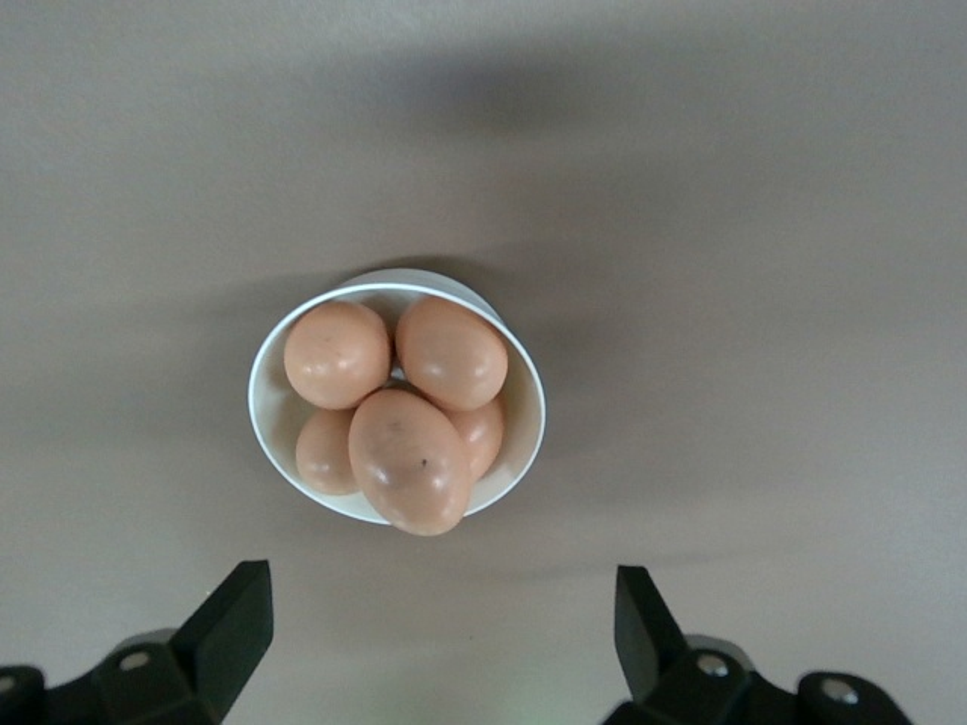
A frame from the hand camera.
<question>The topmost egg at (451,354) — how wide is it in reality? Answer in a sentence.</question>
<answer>The width of the topmost egg at (451,354) is 4.7 cm.</answer>
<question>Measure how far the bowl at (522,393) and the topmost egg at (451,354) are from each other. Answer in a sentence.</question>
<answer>The Euclidean distance from the bowl at (522,393) to the topmost egg at (451,354) measures 4.3 cm.</answer>
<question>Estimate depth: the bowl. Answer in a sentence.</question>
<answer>From where the picture was taken, the bowl is about 24.6 cm away.</answer>
